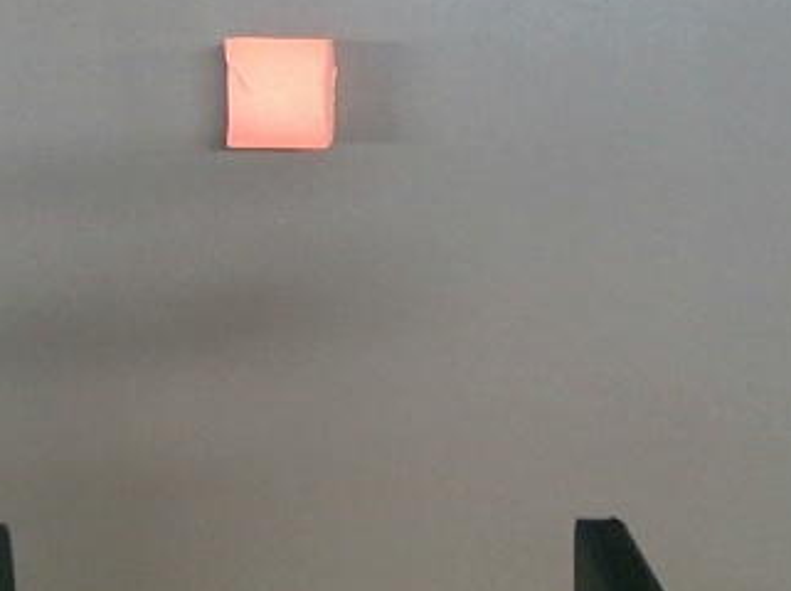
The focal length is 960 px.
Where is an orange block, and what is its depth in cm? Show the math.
Location: (279, 75)
Edge pixels: (280, 38), (280, 148)
Size in pixels = 148 - 38 = 110 px
Actual size ≈ 6.5 cm
Depth = focal length × actual size / size in pixels = 960 × 6.5 / 110 = 56.7 cm
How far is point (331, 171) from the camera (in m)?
0.61
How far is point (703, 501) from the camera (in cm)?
64.2
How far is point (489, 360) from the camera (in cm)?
63.1
